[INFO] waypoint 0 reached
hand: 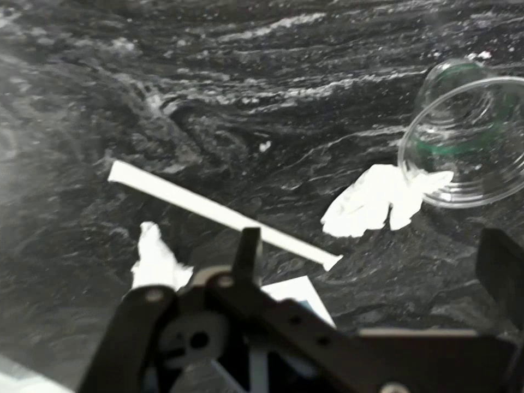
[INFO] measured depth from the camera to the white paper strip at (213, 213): 15.9 inches
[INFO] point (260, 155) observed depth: 14.0 inches
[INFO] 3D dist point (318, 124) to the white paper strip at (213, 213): 5.6 inches
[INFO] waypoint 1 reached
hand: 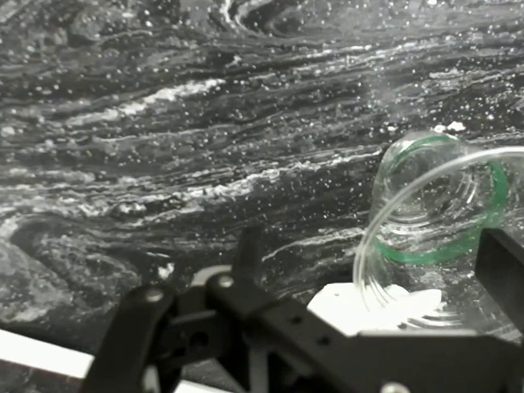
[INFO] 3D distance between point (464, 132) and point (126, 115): 7.0 inches
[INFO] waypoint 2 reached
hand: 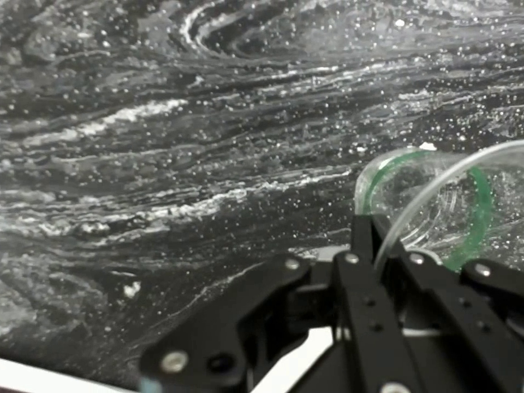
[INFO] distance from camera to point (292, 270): 4.7 inches
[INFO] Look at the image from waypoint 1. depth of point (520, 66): 7.9 inches
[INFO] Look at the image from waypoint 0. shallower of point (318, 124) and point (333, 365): point (333, 365)
